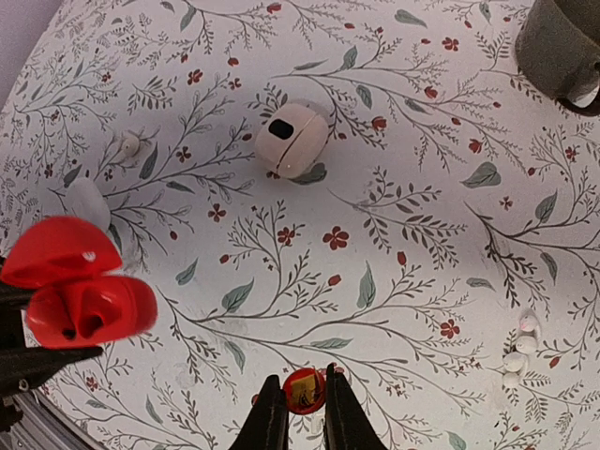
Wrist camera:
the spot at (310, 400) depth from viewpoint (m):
0.082
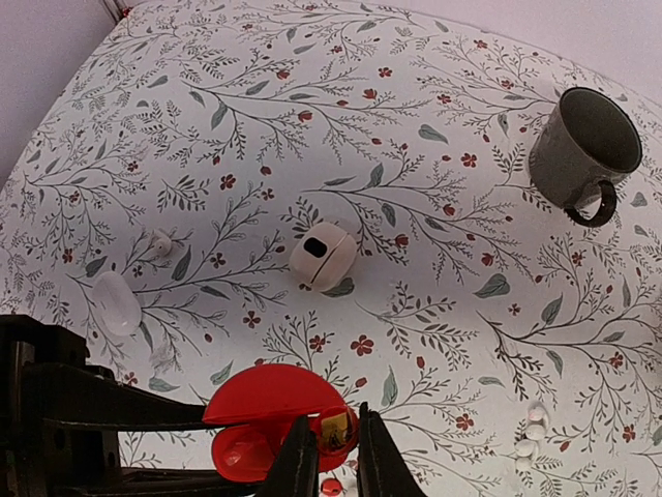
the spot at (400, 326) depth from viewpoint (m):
0.273
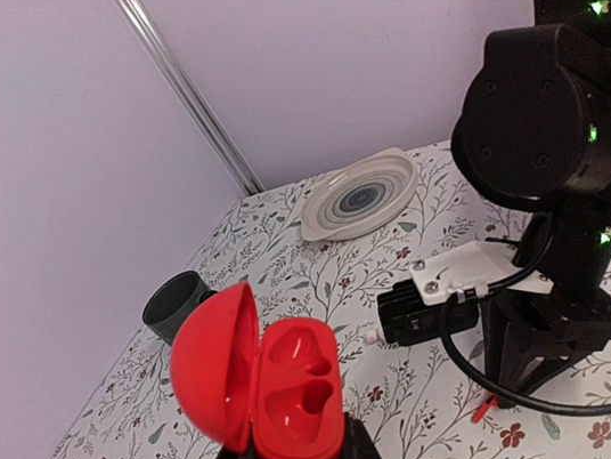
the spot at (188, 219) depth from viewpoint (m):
0.753
